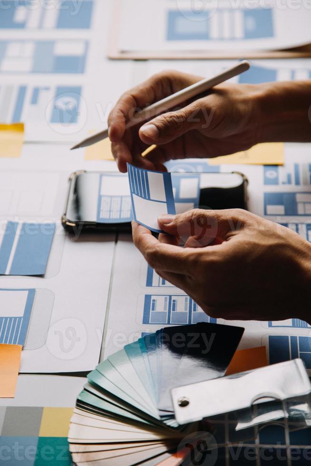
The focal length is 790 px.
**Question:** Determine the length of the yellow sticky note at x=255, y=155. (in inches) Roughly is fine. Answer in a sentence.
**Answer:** End to end, the yellow sticky note at x=255, y=155 spans about 3 inches.

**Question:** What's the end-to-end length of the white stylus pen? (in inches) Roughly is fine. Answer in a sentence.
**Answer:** End to end, the white stylus pen spans about 6 inches.

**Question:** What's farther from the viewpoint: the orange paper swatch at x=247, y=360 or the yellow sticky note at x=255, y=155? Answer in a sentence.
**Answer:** Ranking the orange paper swatch at x=247, y=360 and the yellow sticky note at x=255, y=155 by depth, the farther comes out as the yellow sticky note.

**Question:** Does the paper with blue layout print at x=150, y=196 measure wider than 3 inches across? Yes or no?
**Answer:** No.

